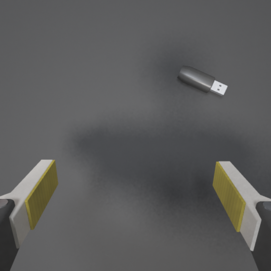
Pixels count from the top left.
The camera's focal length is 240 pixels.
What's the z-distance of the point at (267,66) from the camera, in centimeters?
About 20.2 cm.
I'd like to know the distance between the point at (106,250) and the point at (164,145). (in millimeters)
roughly 103 mm
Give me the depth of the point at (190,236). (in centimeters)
It's roughly 20.0 cm from the lens.
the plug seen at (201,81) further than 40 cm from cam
Nope
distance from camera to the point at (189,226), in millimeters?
About 201 mm.
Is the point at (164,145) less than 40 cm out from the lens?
Yep
